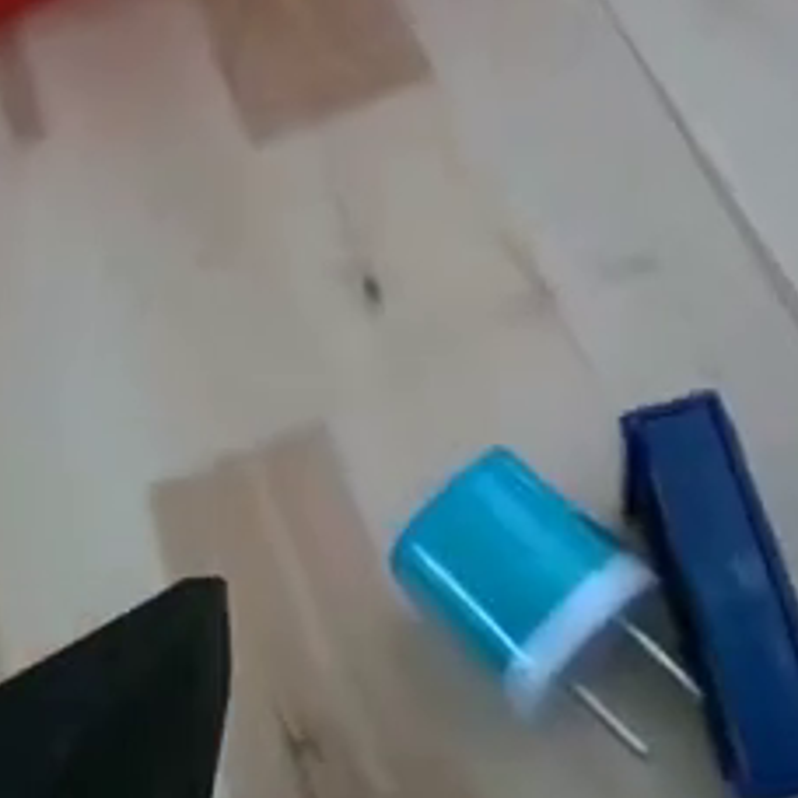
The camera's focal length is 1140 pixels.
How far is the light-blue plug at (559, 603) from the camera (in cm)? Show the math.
Real size ≈ 2.7 cm
Edges: (493, 670), (619, 544)
Apparent size = sqrt((619 - 493)^2 + (670 - 544)^2) = 178 px
Distance = focal length * real size / apparent size = 1140 * 2.7 / 178 = 17.3 cm
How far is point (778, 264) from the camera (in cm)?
22.8
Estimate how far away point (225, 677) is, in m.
0.104
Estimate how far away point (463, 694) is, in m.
0.197
